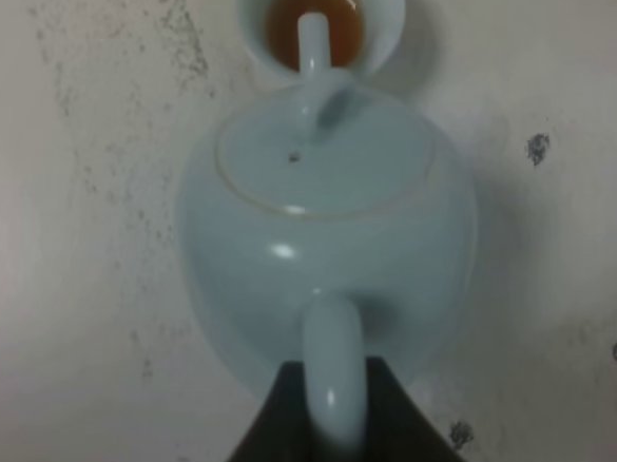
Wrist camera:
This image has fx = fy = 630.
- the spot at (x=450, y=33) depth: 0.255 m
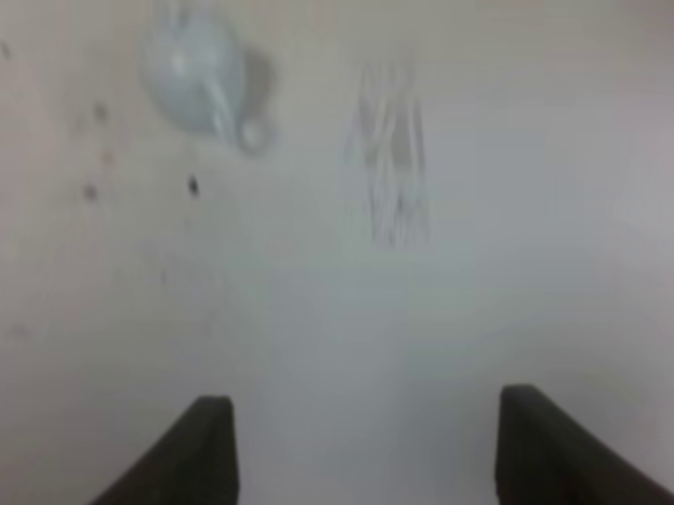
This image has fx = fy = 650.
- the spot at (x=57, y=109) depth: 0.482 m
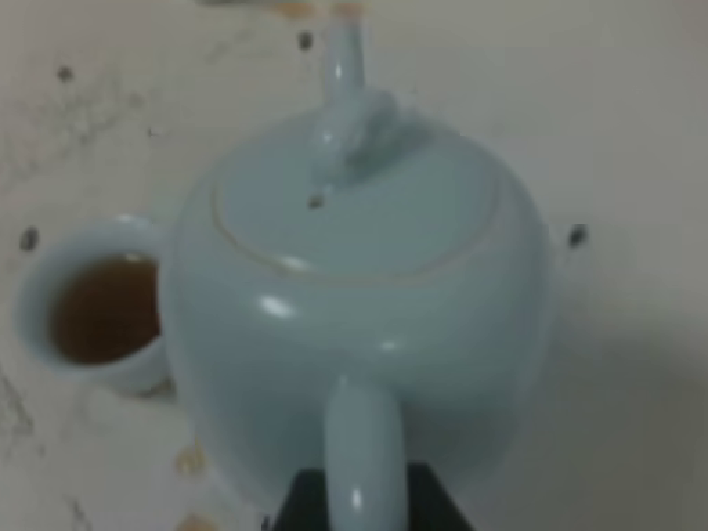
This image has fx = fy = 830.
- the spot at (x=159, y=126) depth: 0.350 m
